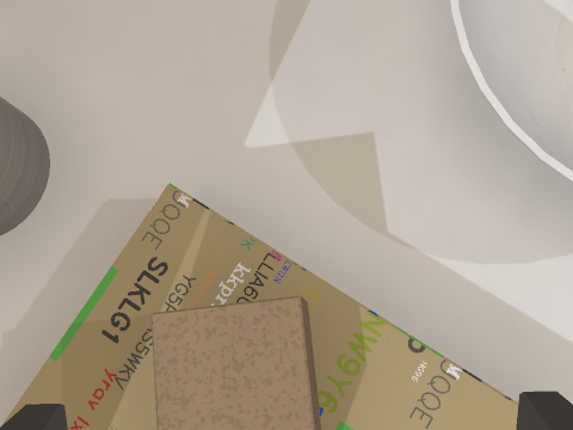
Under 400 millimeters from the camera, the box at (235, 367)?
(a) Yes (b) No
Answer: (a) Yes
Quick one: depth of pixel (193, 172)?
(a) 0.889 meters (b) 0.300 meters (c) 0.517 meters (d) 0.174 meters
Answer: (b) 0.300 meters
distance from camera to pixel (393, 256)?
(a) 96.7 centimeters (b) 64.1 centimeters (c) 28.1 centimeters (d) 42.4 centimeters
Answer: (c) 28.1 centimeters
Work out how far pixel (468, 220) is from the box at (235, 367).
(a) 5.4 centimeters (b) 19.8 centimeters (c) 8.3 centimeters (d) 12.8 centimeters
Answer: (d) 12.8 centimeters
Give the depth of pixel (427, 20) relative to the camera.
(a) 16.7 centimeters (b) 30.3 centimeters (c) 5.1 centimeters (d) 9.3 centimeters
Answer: (b) 30.3 centimeters
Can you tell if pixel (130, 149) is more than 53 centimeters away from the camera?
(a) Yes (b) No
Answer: (b) No
